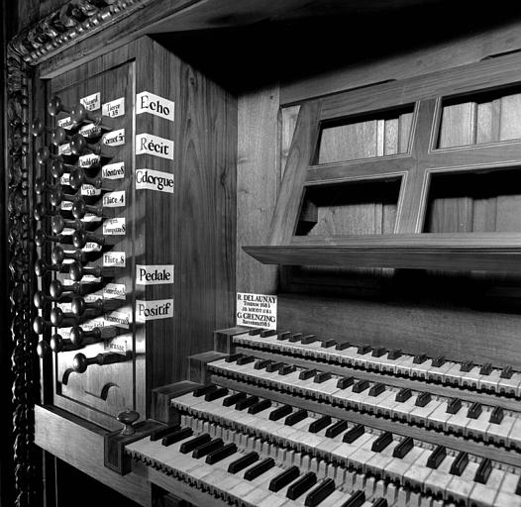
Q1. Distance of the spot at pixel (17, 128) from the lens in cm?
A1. Around 140 cm.

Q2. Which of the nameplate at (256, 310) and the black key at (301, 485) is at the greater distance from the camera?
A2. The nameplate.

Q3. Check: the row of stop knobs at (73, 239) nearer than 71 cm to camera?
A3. Nope.

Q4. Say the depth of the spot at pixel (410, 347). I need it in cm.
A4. Around 114 cm.

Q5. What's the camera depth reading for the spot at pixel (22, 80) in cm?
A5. Around 139 cm.

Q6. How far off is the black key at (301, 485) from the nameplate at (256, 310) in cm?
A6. Around 45 cm.

